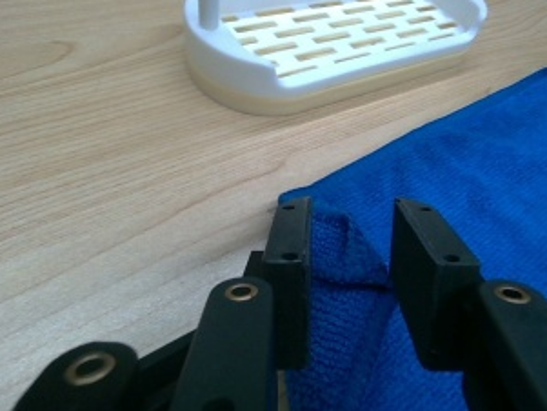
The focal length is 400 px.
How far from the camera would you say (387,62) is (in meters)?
0.184

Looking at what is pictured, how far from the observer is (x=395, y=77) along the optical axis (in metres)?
0.194

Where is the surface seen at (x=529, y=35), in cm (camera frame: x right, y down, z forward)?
(17.6, -11.7, 25.4)

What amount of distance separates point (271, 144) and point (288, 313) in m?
0.095

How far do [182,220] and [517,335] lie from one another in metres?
0.106

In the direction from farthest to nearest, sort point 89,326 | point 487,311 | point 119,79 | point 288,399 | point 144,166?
point 119,79 → point 144,166 → point 89,326 → point 288,399 → point 487,311

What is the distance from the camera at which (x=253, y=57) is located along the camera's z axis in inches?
5.98

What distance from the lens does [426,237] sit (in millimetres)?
82

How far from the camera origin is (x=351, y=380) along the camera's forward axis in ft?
0.302

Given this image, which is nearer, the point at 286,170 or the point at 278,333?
the point at 278,333

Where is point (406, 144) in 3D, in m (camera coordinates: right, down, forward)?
(0.059, -0.027, 0.170)

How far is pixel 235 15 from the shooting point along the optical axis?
189mm

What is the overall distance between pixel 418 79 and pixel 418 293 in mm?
156

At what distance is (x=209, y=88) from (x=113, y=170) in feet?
0.171

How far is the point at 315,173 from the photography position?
156 millimetres

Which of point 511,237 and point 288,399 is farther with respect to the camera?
point 511,237

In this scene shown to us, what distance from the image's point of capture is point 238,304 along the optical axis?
67 mm

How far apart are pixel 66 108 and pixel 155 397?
12.9 cm

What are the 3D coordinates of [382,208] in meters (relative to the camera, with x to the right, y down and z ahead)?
(0.041, 0.001, 0.144)

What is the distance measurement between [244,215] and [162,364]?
0.079 m

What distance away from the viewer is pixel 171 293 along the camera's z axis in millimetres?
122

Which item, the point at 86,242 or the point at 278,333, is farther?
the point at 86,242

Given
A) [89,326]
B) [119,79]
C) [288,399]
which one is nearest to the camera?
[288,399]
